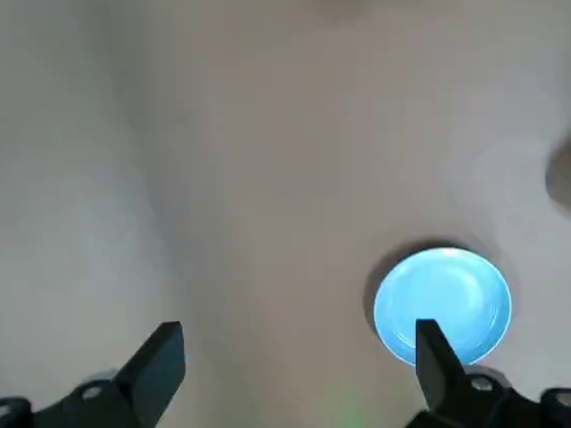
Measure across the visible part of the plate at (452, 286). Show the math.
Real span ~ 19.4 cm
Edges: (374, 307), (511, 305)
Span in pixels = sqrt((511 - 374)**2 + (307 - 305)**2) = 137 px
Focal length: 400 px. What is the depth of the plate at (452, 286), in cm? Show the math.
Distance = focal length * real span / span in pixels = 400 * 19.4 / 137 = 56.6 cm
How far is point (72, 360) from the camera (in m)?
0.65
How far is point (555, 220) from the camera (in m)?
0.56
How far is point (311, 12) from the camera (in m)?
0.52
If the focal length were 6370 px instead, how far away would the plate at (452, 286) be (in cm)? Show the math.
Distance = focal length * real span / span in pixels = 6370 * 19.4 / 137 = 902.0 cm
